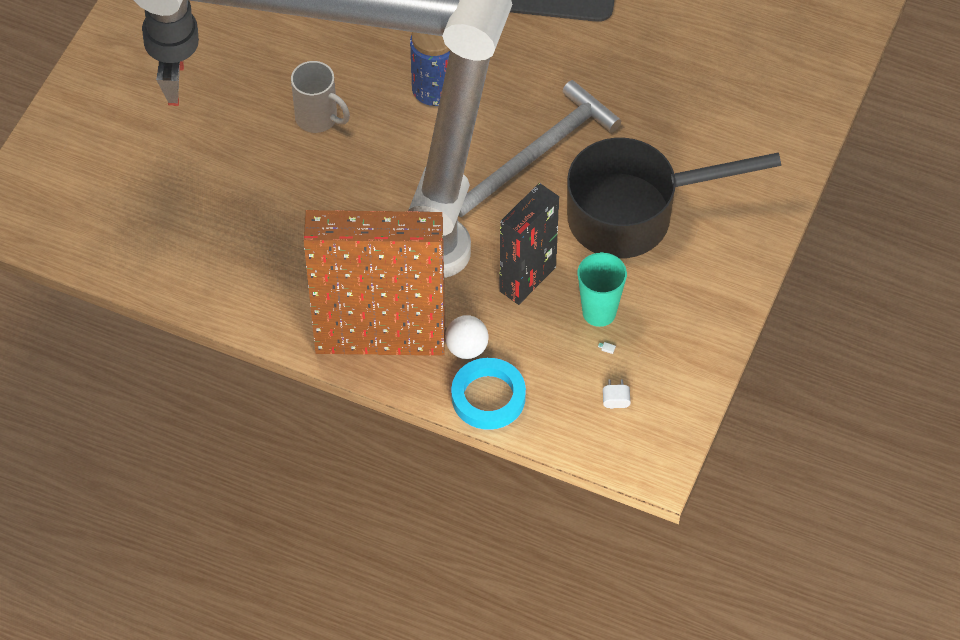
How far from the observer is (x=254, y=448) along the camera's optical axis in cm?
488.8

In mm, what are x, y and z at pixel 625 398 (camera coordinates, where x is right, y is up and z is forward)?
(221, -119, 3880)

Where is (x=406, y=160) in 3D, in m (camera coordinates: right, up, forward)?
(-0.119, 0.258, 4.147)

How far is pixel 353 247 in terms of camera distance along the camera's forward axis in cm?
369.8

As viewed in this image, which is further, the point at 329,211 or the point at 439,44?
the point at 439,44

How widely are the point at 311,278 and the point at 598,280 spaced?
1.556 feet

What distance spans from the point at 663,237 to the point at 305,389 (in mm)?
1125

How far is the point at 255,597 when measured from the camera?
4.72 metres

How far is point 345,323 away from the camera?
3.87 m

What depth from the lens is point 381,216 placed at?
12.165ft

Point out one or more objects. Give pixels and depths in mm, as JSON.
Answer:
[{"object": "mug", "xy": [316, 97], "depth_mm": 4097}, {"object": "pot", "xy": [633, 193], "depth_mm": 4107}]

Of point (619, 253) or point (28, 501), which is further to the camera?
point (28, 501)

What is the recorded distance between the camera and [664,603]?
4.71 meters

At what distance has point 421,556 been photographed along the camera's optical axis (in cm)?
476.6

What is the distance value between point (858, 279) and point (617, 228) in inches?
49.08

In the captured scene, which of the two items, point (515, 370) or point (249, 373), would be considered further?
point (249, 373)

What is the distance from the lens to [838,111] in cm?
419.9

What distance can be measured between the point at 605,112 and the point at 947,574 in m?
1.20
